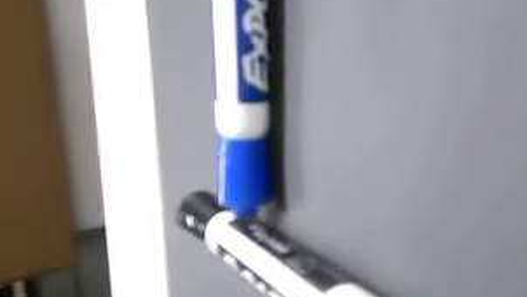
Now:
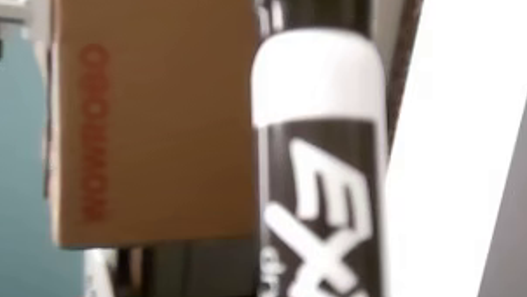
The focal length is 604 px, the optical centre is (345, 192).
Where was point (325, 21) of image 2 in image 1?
moved
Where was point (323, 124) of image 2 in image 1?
moved
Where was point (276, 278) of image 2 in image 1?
moved
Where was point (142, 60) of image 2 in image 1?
out of view
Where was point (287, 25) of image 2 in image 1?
moved
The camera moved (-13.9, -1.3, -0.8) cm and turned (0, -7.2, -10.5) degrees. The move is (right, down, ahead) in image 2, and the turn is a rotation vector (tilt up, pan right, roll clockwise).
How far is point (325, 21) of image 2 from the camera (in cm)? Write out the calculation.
Match in image 1: it moved, so can't triangulate
Depth by eye ≈ 7.7 cm
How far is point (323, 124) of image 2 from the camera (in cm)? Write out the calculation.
Match in image 1: it moved, so can't triangulate
Depth by eye ≈ 7.5 cm
